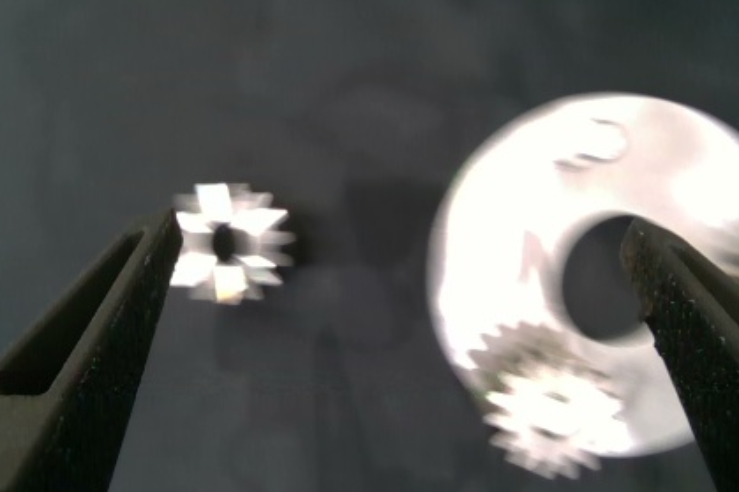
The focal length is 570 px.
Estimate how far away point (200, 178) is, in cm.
21.5
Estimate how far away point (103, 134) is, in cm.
21.4
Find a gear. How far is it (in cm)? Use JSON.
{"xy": [231, 258], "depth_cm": 19.5}
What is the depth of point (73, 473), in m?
0.075
